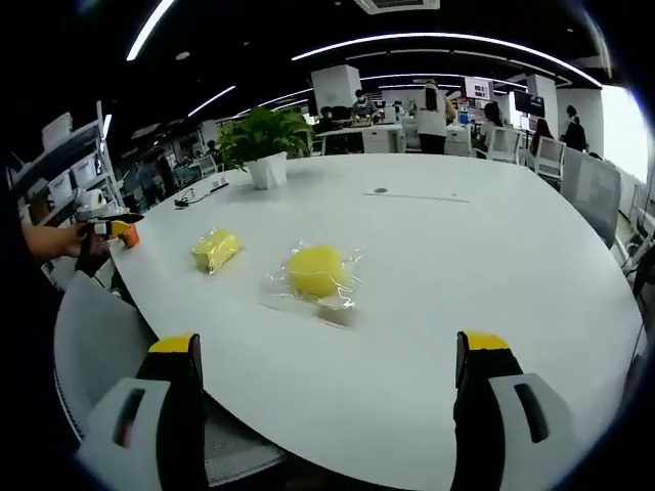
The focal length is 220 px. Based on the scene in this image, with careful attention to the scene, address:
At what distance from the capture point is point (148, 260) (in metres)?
0.493

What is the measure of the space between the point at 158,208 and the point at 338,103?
5251 mm

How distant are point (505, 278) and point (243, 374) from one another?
1.246ft

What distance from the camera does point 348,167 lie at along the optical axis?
0.875 meters

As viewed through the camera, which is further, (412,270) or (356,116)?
(356,116)

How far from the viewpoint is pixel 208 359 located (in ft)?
0.719

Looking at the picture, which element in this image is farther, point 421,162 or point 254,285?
point 421,162

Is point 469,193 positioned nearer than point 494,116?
Yes

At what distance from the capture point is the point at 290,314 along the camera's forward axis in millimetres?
275

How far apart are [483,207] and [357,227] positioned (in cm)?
32.5

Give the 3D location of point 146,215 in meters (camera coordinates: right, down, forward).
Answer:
(-1.253, -0.182, 1.081)

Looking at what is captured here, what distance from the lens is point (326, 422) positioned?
0.486 feet

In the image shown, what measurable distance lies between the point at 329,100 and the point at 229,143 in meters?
5.436

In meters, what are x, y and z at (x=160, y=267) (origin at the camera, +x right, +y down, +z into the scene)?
(-0.451, 0.069, 0.443)

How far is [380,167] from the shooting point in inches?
32.07

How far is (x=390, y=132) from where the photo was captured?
2830 mm

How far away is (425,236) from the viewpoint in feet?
1.214
